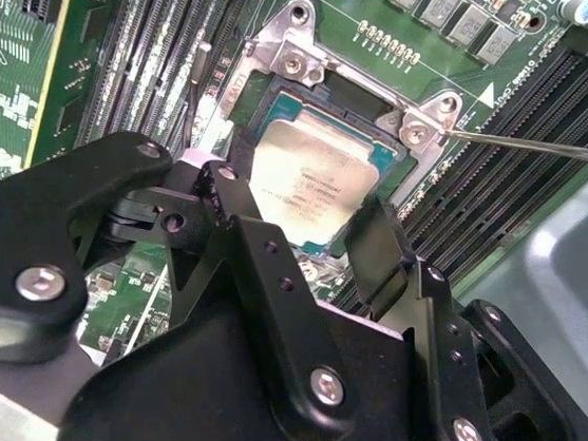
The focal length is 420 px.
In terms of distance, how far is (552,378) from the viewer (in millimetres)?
100

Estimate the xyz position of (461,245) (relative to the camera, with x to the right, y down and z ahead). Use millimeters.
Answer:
(67, 10, 169)

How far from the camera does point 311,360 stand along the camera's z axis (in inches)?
2.58

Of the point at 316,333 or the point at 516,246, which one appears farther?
the point at 516,246

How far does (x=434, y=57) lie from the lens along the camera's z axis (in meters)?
0.13

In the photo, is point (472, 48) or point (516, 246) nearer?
point (472, 48)

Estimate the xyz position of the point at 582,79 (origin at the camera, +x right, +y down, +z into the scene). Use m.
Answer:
(0.089, -0.044, 0.129)

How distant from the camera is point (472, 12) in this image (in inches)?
4.60

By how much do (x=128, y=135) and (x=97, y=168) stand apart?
0.02 metres

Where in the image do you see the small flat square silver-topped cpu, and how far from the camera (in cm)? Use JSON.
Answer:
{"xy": [316, 178], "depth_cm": 14.6}

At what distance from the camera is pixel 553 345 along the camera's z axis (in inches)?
5.61

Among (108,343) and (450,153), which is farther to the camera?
(108,343)

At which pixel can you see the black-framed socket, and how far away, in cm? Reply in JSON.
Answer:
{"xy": [311, 97], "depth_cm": 13.5}

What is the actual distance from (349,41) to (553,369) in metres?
0.12

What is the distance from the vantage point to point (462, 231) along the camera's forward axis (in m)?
0.17

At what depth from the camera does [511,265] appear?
171 millimetres

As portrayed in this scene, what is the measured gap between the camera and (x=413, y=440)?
2.80 inches
